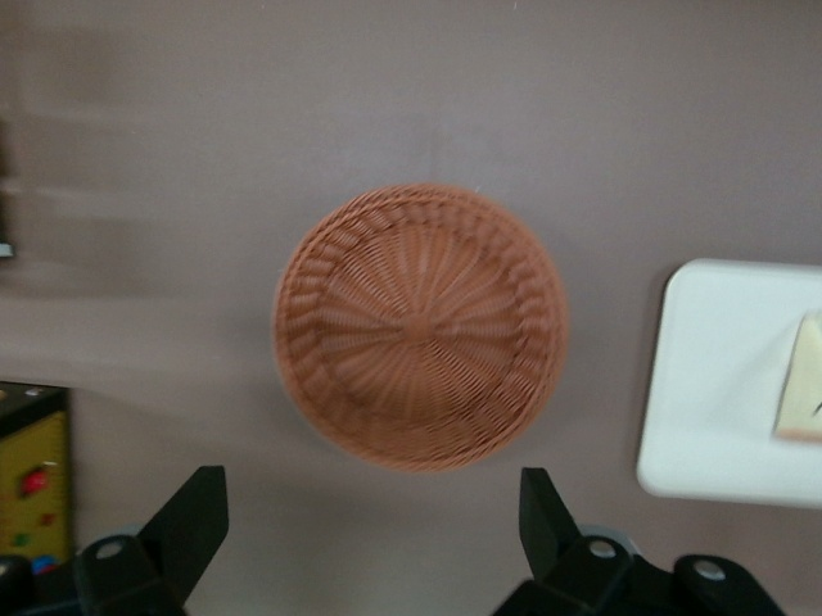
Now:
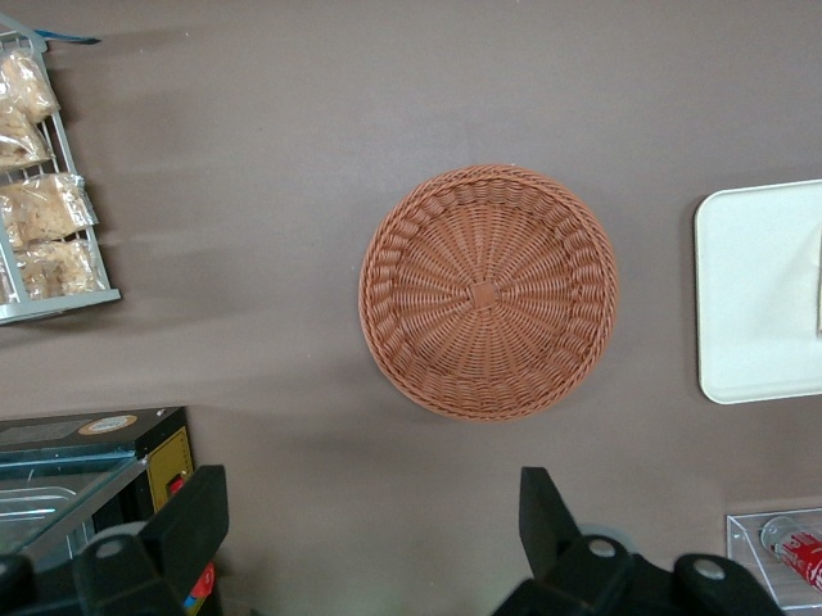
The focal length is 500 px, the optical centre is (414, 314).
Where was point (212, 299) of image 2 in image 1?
[117, 276]
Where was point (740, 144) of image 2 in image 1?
[730, 214]
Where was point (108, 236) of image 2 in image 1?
[7, 183]
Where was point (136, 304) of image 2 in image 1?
[30, 266]
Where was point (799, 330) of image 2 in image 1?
[755, 426]
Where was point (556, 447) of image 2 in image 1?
[471, 504]
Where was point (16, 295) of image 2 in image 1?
out of view
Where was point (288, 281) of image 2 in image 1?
[205, 272]
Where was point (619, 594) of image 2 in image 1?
on the gripper
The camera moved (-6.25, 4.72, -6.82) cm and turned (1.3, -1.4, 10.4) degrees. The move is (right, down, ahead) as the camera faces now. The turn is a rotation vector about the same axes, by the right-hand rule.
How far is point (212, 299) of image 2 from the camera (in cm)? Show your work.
Same point in image 1: (117, 276)
Lens distortion: small
Without the rotation = (117, 276) rotated by (-1.3, 1.4, -10.4) degrees = (132, 340)
Disparity in x = 132 - 212 = -80 px
Pixels from centre = 132 - 414 = -282 px
Depth = (focal length × move right - pixels from centre × move ahead) / disparity = (500 × (-6.25) - (-282) × (-6.82)) / (-80) = (-3125 - 1923.24) / (-80) = -5048.24 / (-80) = 63.1 cm
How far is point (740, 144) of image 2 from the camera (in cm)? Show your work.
Same point in image 1: (730, 214)
Lens distortion: small
Without the rotation = (730, 214) rotated by (-1.3, 1.4, -10.4) degrees = (723, 167)
Disparity in y = 167 - 144 = 23 px
Pixels from centre = 167 - 314 = -147 px
Depth = (focal length × move down - pixels from centre × move ahead) / disparity = (500 × 4.72 - (-147) × (-6.82)) / 23 = (2360 - 1002.54) / 23 = 1357.46 / 23 = 59.0 cm
